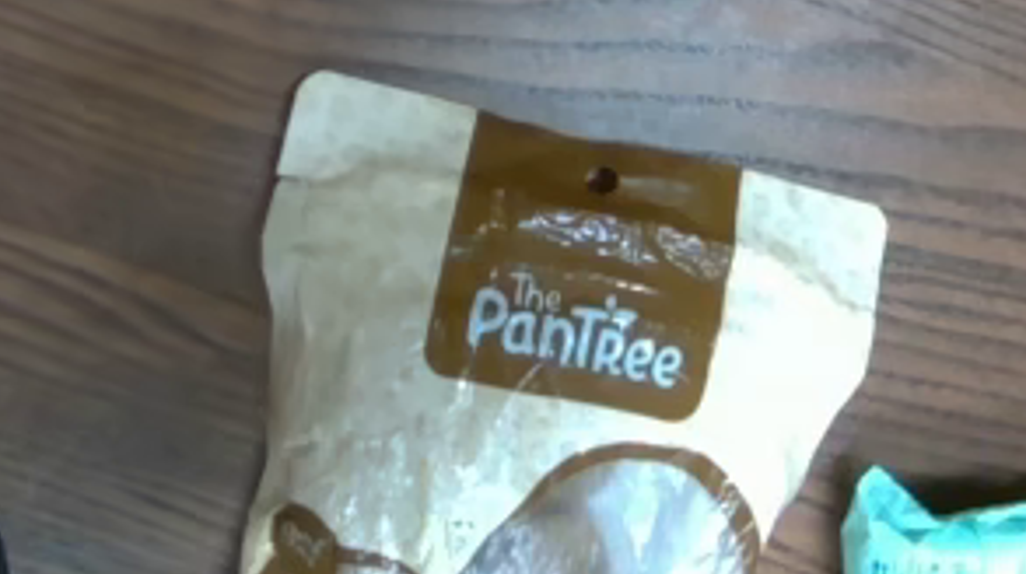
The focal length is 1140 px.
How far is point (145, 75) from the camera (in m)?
0.283
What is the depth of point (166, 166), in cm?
28.5
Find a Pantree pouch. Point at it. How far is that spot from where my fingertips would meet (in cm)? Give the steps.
Where the fingertips would meet: pixel (526, 569), depth ~ 9.5 cm
Pantree pouch: pixel (576, 309), depth ~ 27.0 cm
Ahead = object depth - fingertip depth = 27.0 - 9.5 = 17.5 cm
Right of the fingertips ~ 1.0 cm
Down from the fingertips ~ 0.0 cm
Distance = sqrt(ahead**2 + right**2 + down**2) = sqrt(17.5**2 + 1.0**2 + 0.0**2) = 17.5 cm
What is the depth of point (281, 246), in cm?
27.2
